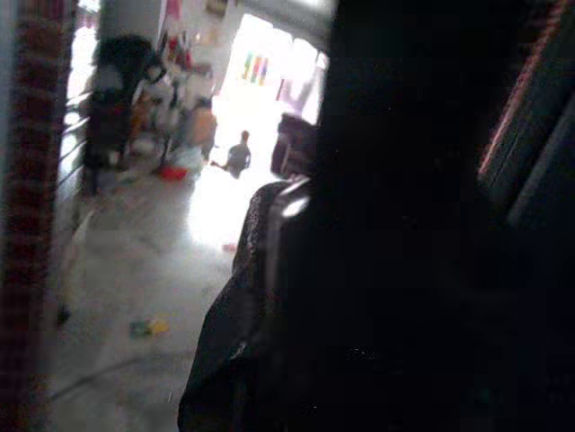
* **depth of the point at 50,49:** 52 cm
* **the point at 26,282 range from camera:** 63 cm
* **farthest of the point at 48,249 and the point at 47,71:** the point at 48,249
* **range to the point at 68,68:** 53 cm
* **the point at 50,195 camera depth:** 59 cm
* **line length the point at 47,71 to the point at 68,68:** 3 cm
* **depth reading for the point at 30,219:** 59 cm
